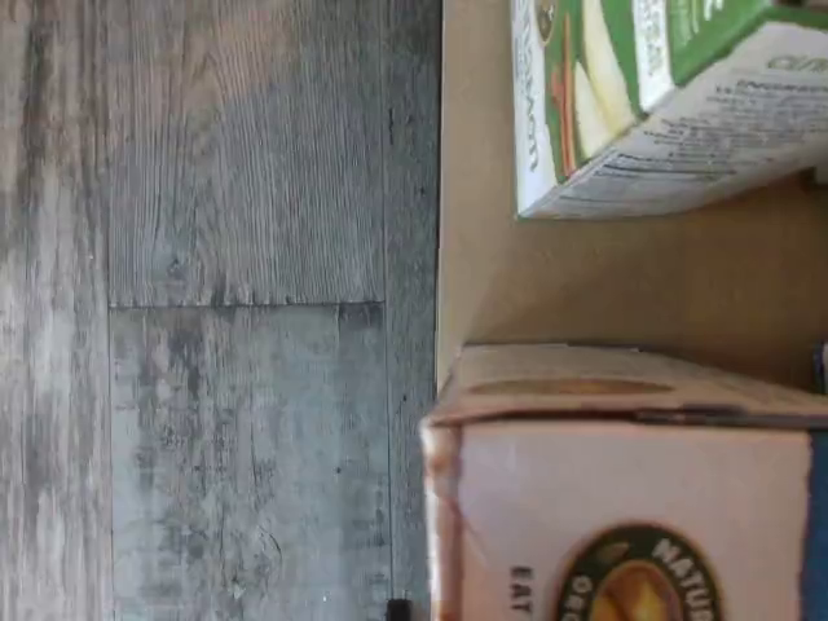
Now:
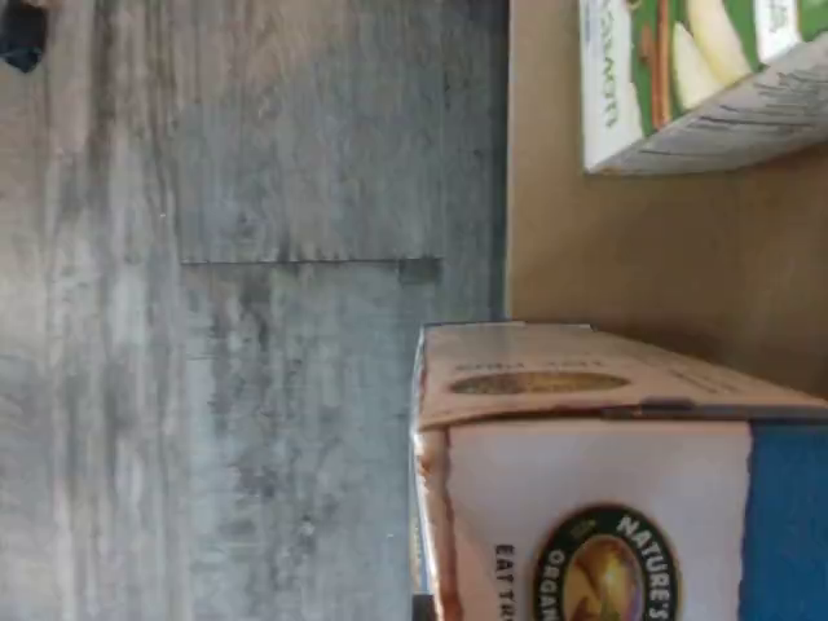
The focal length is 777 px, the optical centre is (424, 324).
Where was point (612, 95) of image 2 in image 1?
[533, 136]
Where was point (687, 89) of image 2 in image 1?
[587, 136]
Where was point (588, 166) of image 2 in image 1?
[520, 210]
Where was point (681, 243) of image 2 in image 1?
[623, 294]
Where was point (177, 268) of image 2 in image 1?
[105, 313]
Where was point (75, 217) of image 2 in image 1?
[3, 259]
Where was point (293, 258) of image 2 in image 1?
[227, 301]
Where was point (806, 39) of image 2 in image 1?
[679, 84]
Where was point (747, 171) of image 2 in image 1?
[693, 217]
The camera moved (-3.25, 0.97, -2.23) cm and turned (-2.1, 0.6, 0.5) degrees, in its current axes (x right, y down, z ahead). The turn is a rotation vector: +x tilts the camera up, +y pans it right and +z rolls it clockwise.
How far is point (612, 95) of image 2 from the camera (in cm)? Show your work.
Same point in image 1: (533, 136)
Lens distortion: small
Corrected for the turn = (533, 136) rotated by (2.1, -0.6, -0.5) degrees = (524, 105)
Parallax in x = 524 - 612 = -88 px
Pixels from centre = 524 - 424 = 100 px
Depth = (focal length * move right - pixels from centre * move ahead) / parallax = (777 * (-3.25) - 100 * (-2.23)) / (-88) = (-2525.25 - (-223)) / (-88) = -2302.25 / (-88) = 26.2 cm
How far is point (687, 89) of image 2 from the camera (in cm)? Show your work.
Same point in image 1: (587, 136)
Lens distortion: small
Corrected for the turn = (587, 136) rotated by (2.1, -0.6, -0.5) degrees = (578, 105)
Parallax in x = 578 - 687 = -109 px
Pixels from centre = 578 - 424 = 154 px
Depth = (focal length * move right - pixels from centre * move ahead) / parallax = (777 * (-3.25) - 154 * (-2.23)) / (-109) = (-2525.25 - (-343.42)) / (-109) = -2181.83 / (-109) = 20.0 cm
